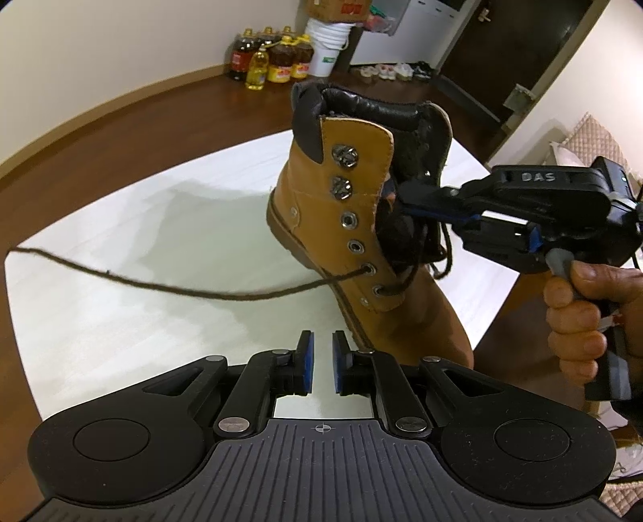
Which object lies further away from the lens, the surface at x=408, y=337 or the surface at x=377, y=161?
surface at x=408, y=337
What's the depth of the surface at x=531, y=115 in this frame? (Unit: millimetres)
1355
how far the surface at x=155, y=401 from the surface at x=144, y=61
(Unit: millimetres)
1730
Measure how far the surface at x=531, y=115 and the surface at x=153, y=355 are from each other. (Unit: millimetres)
2089
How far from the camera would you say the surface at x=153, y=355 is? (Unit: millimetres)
227
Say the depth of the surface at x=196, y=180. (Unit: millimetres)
327
